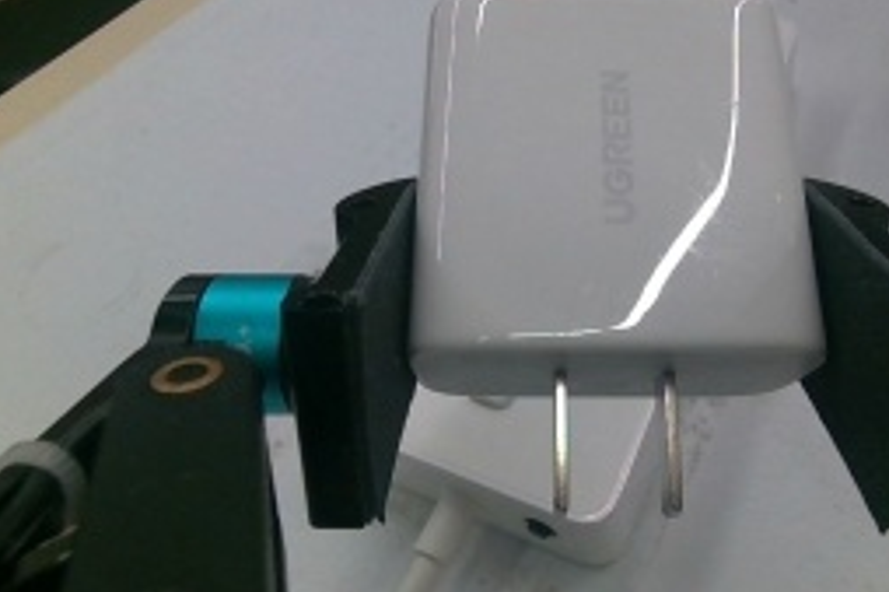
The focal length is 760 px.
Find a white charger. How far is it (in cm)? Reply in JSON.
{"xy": [614, 267], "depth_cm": 7.9}
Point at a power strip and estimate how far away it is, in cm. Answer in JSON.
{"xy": [477, 443], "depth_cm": 20.0}
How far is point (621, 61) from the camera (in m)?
0.091
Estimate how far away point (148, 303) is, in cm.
29.1
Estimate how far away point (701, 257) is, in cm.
8.0
